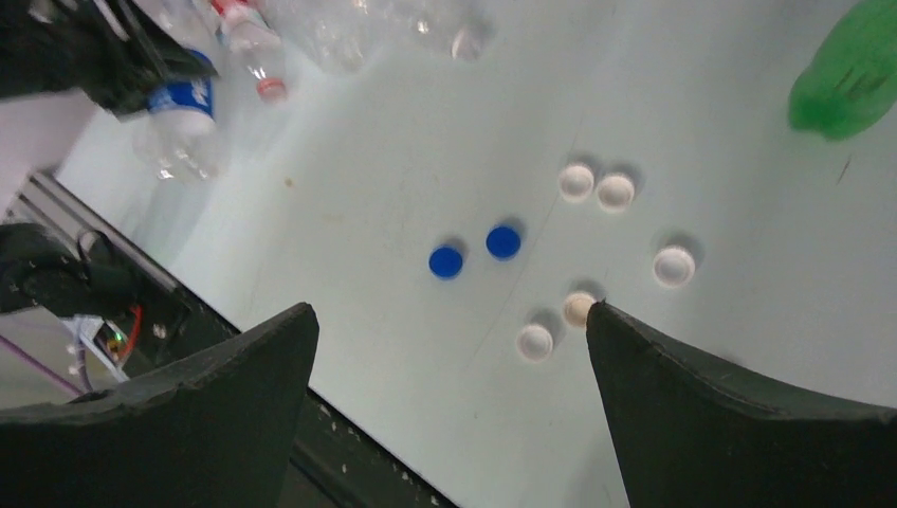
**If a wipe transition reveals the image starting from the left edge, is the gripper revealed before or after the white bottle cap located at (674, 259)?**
before

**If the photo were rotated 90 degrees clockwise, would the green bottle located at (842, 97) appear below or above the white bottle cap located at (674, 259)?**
below

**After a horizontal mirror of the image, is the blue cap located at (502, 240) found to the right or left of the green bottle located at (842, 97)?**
right

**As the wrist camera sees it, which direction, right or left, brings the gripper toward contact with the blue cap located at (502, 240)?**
right

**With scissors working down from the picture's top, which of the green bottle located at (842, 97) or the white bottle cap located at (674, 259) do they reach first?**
the green bottle

